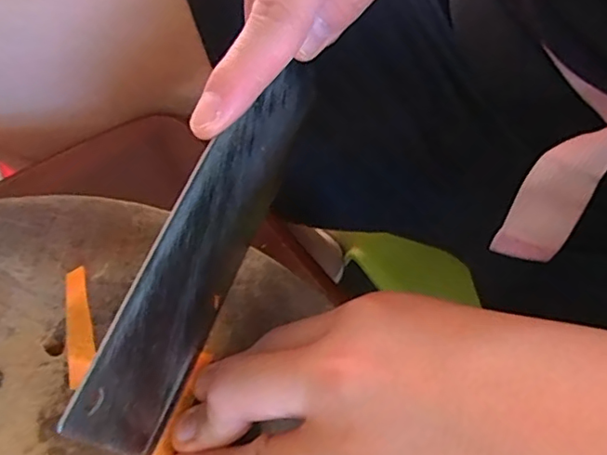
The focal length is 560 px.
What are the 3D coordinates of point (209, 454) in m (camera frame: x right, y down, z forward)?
(-0.034, 0.082, 0.201)

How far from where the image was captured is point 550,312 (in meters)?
0.346

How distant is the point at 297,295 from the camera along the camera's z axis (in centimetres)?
25.0

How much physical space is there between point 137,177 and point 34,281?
11.0cm

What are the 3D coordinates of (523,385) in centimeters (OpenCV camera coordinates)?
(5.2, 3.7, 13.5)

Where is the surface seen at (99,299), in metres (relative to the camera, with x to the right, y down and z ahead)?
(-0.090, 0.032, 0.242)

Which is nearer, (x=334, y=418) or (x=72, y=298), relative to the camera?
(x=334, y=418)

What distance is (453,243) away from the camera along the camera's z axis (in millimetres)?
430

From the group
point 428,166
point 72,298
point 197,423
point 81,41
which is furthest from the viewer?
point 428,166

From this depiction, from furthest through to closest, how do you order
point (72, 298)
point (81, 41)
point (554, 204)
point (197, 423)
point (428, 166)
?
point (428, 166)
point (81, 41)
point (554, 204)
point (72, 298)
point (197, 423)

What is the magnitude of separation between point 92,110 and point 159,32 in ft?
0.203

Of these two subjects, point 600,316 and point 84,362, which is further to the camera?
point 600,316

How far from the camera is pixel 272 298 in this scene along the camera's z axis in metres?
0.248

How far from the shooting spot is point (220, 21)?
1.098 ft

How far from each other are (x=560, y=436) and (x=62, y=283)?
203 mm

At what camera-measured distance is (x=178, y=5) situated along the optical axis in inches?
12.93

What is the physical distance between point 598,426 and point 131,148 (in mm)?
288

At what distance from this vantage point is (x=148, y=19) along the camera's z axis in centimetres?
32.6

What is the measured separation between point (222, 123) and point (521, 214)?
0.184 meters

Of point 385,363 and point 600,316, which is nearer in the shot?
point 385,363

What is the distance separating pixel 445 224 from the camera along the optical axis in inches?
16.69

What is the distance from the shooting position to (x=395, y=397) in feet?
0.475

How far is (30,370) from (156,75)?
192 mm
